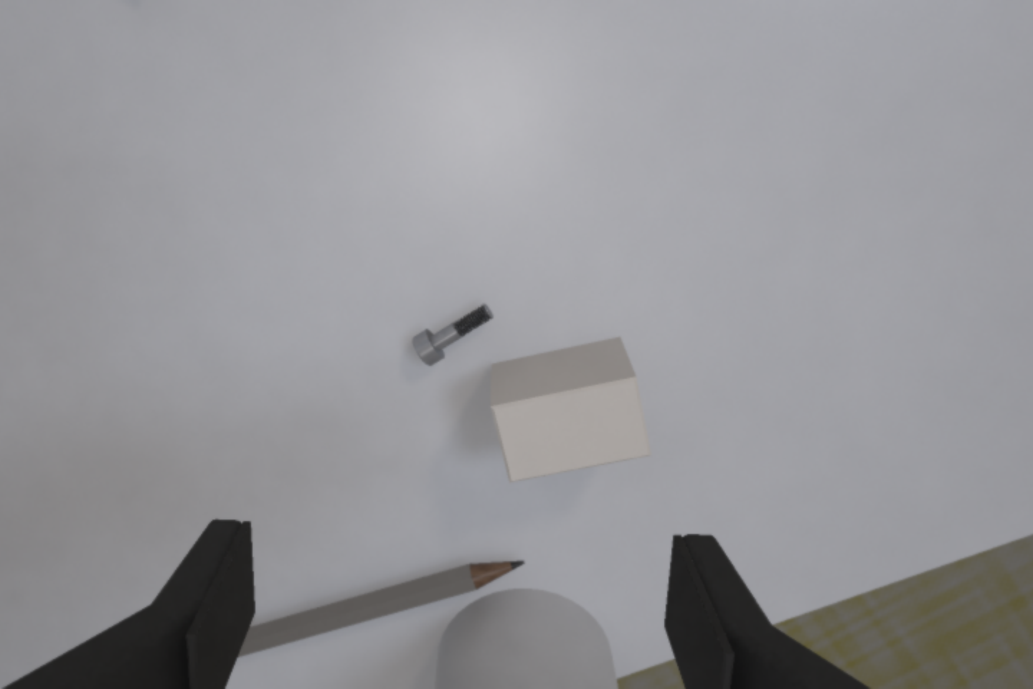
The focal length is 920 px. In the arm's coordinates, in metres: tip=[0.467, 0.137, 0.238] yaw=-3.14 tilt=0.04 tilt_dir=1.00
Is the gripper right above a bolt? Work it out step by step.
Bolt: at (448, 335)
Going straight down, the gripper lands at: (476, 315)
Gap right in the image ~ -0.009 m
Gap up in the image ~ -0.007 m
Image right, in the arm's axes = (cos(yaw), sin(yaw)) = (cos(-3.14), sin(-3.14)) = (-1.000, -0.002)
Image up, in the arm's axes = (-sin(yaw), cos(yaw)) = (0.002, -1.000)
Move = gap right * image right + gap up * image up = -0.009 * (-1.000, -0.002) + (-0.007) * (0.002, -1.000) = (0.009, 0.007) m
Goal = tip + move = (0.467, 0.137) + (0.009, 0.007) = (0.476, 0.144) m
Length of the move = sqrt(0.009**2 + 0.007**2) = 0.011 m
Lined up (within 0.02 m)? 0.011 < 0.02, so yes
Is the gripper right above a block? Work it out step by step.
Block: at (567, 409)
Going straight down, the gripper lands at: (476, 315)
Gap right in the image ~ 0.029 m
Gap up in the image ~ -0.019 m
Image right, in the arm's axes = (cos(yaw), sin(yaw)) = (cos(-3.14), sin(-3.14)) = (-1.000, -0.002)
Image up, in the arm's axes = (-sin(yaw), cos(yaw)) = (0.002, -1.000)
Move = gap right * image right + gap up * image up = 0.029 * (-1.000, -0.002) + (-0.019) * (0.002, -1.000) = (-0.029, 0.019) m
Goal = tip + move = (0.467, 0.137) + (-0.029, 0.019) = (0.438, 0.156) m
Length of the move = sqrt((-0.029)**2 + 0.019**2) = 0.035 m
Lined up (within 0.02 m)? 0.035 >= 0.02, so no
